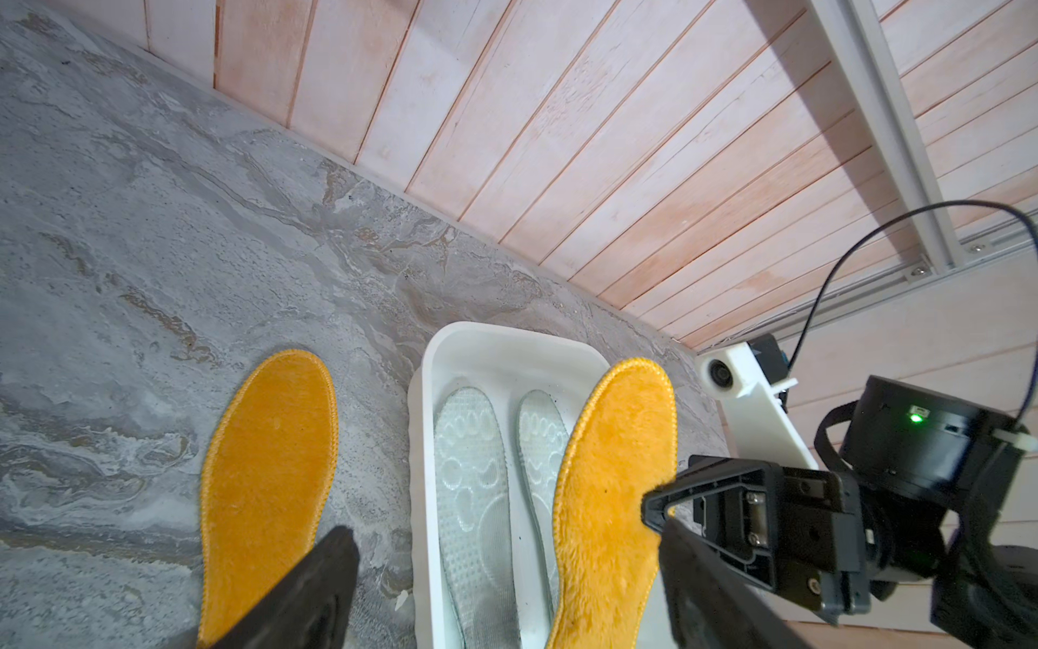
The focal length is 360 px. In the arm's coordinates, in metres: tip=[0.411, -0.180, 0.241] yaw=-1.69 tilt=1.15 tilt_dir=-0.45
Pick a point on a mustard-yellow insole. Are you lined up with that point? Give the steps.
Mustard-yellow insole: at (612, 478)
Spot straight below the gripper: (313, 566)
Offset right in the image ≈ 0.112 m
Offset up in the image ≈ 0.038 m
Image right, in the arm's axes = (cos(yaw), sin(yaw)) = (cos(-1.69), sin(-1.69)) = (-0.119, -0.993)
Image up, in the arm's axes = (-sin(yaw), cos(yaw)) = (0.993, -0.119)
Move = offset right × image right + offset up × image up = 0.112 × (-0.119, -0.993) + 0.038 × (0.993, -0.119) = (0.024, -0.116) m
Goal = tip + move = (0.411, -0.180) + (0.024, -0.116) = (0.435, -0.296) m
Distance to move = √(0.024² + (-0.116)²) = 0.118 m
Lined up (within 0.02 m)? 0.118 ≥ 0.02, so no
